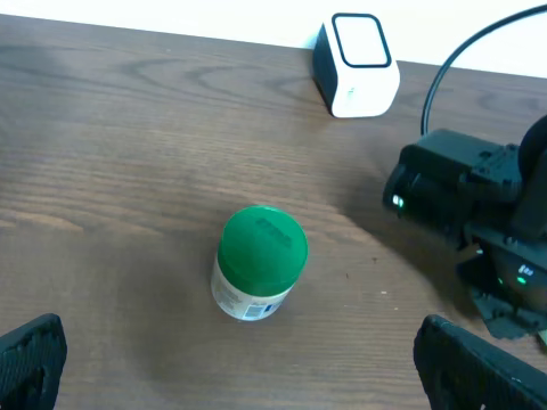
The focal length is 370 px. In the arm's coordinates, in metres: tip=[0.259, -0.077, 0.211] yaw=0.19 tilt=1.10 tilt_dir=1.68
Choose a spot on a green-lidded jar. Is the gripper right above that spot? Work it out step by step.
Green-lidded jar: pixel (261, 257)
Where the gripper would land: below the picture
Offset right in the picture ≈ 0.039 m
Offset up in the picture ≈ 0.098 m
Picture right, in the arm's axes = (cos(yaw), sin(yaw)) = (cos(0.19), sin(0.19)) = (0.982, 0.189)
Picture up, in the arm's axes = (-sin(yaw), cos(yaw)) = (-0.189, 0.982)
Move = offset right × picture right + offset up × picture up = 0.039 × (0.982, 0.189) + 0.098 × (-0.189, 0.982) = (0.020, 0.104) m
Target = tip + move = (0.259, -0.077) + (0.020, 0.104) = (0.279, 0.027) m
Length of the move = √(0.020² + 0.104²) = 0.106 m
Lined up (within 0.02 m)? 0.106 ≥ 0.02, so no
